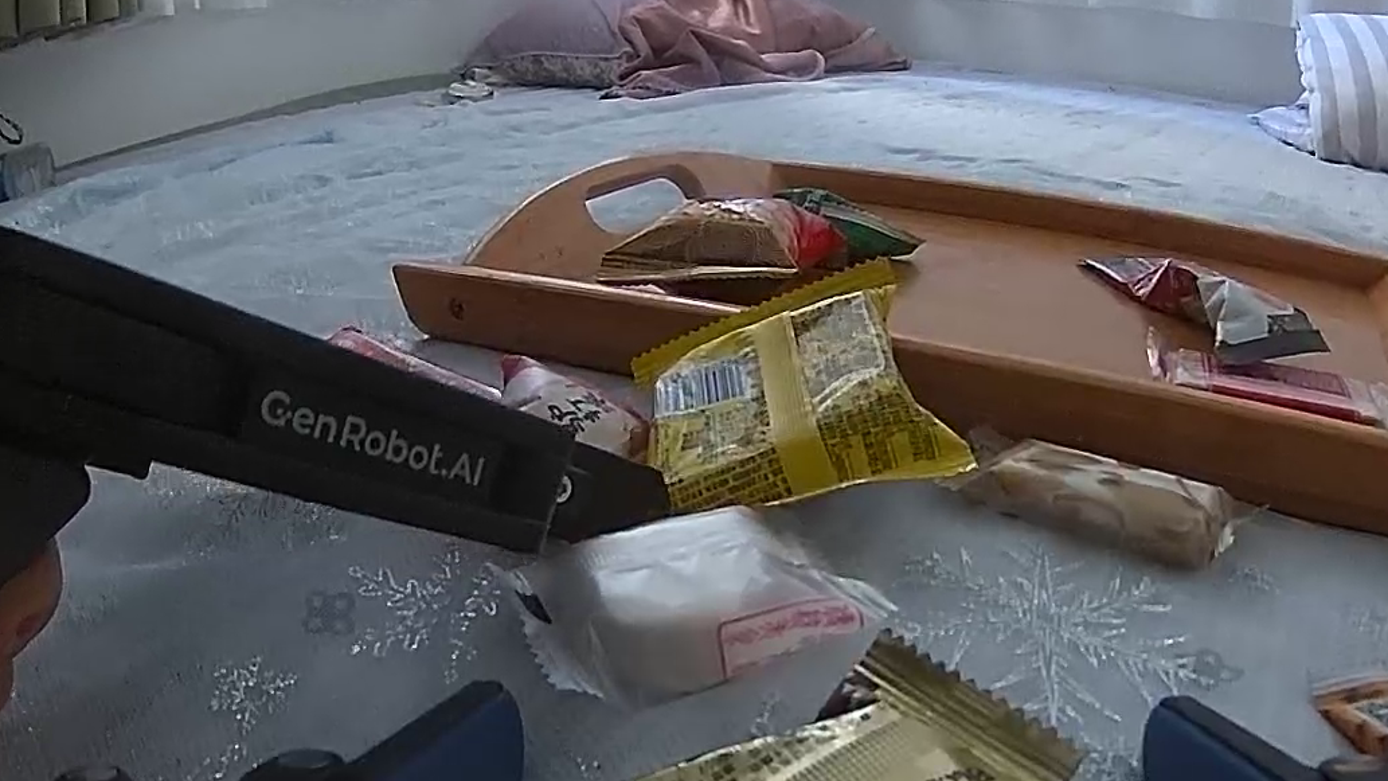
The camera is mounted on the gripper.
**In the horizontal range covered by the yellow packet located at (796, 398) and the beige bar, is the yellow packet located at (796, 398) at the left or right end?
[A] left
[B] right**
A

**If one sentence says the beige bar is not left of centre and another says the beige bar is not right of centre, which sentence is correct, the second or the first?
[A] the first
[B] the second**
A

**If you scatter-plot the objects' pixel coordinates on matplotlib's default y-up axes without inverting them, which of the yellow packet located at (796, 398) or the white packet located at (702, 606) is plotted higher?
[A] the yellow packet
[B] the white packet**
B

